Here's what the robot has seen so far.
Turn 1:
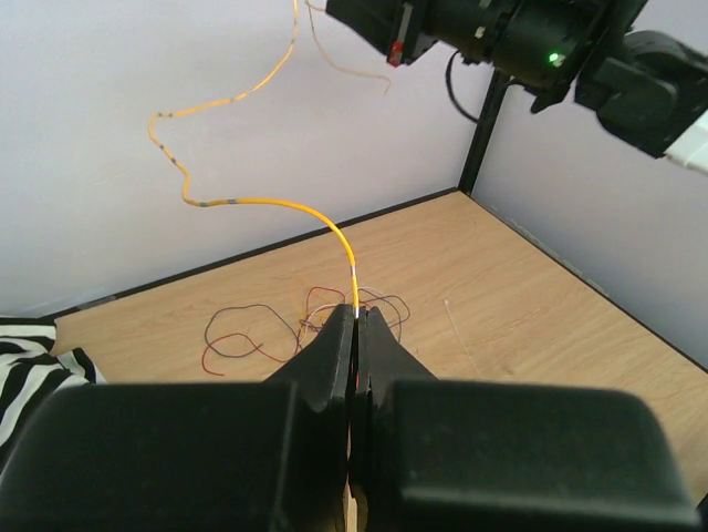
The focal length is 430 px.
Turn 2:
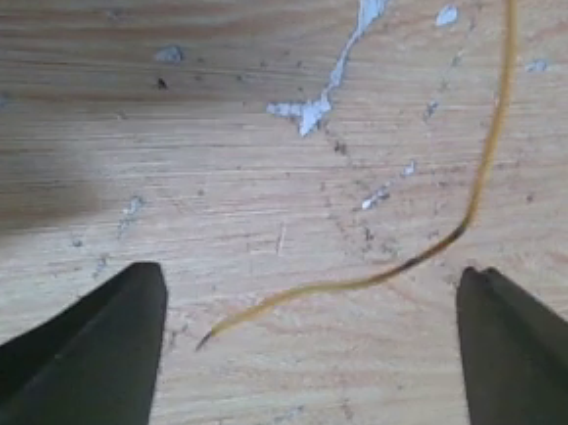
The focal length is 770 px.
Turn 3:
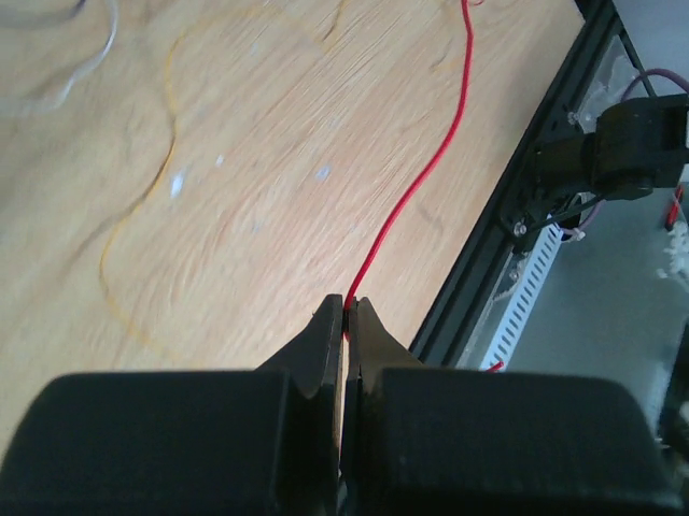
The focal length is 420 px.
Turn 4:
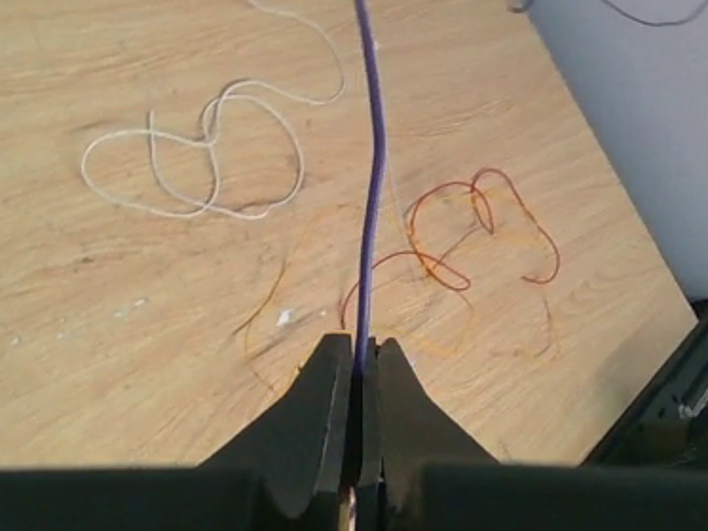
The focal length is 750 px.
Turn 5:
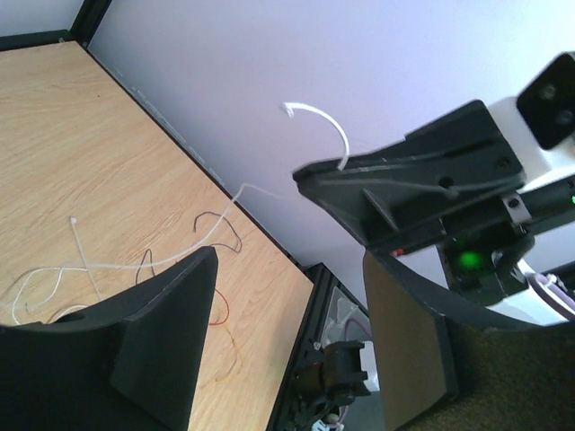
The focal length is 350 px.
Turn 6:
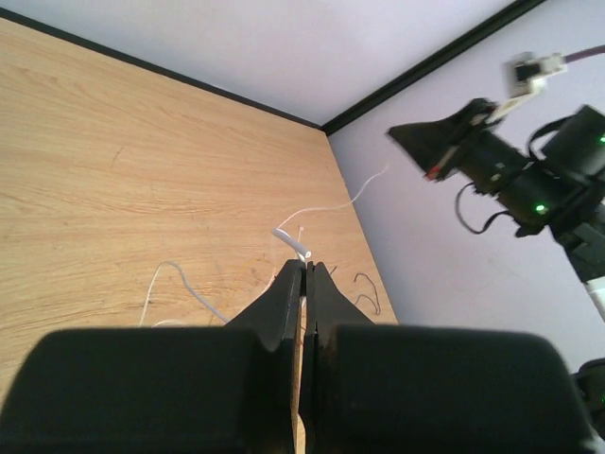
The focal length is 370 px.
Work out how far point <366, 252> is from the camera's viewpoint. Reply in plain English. 37.1 inches or so.
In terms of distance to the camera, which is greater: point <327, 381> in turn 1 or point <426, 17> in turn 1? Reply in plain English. Point <426, 17> in turn 1 is farther.
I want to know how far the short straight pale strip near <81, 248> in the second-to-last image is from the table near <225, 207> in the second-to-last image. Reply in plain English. Looks like 11.9 inches.
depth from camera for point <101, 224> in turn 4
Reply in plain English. The depth is 18.6 inches.
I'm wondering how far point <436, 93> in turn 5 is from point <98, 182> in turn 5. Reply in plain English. My estimate is 22.8 inches.
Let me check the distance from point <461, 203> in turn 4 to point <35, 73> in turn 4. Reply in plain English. They're about 15.0 inches apart.
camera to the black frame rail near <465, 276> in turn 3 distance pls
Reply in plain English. 17.3 inches, roughly.
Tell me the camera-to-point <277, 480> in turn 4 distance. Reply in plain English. 3.0 inches, roughly.
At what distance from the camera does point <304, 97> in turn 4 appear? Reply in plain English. It's roughly 24.3 inches from the lens.
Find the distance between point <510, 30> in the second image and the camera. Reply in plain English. 8.2 inches.
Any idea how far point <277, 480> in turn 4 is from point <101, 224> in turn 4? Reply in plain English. My estimate is 16.8 inches.
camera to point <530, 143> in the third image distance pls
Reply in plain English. Around 19.4 inches.
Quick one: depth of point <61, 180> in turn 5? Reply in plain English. Roughly 20.2 inches from the viewpoint.
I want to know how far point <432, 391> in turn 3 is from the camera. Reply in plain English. 1.3 inches or so.
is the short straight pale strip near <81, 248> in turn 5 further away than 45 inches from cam no
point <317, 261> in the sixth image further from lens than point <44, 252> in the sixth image yes
